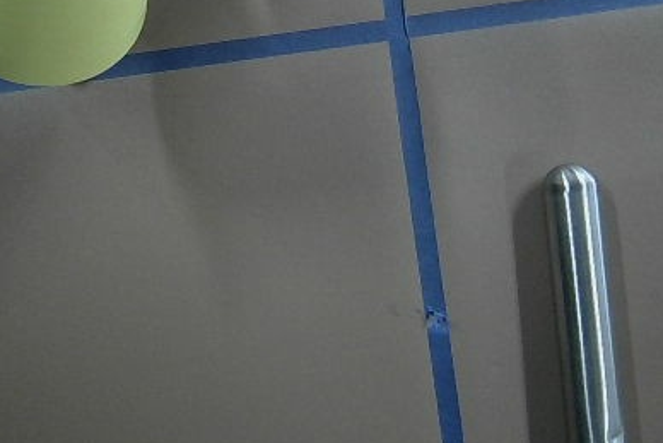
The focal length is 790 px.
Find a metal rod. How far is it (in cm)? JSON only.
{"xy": [581, 279], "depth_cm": 34.4}
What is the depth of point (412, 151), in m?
0.360
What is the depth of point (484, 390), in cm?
36.0
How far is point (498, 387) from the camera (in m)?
0.360
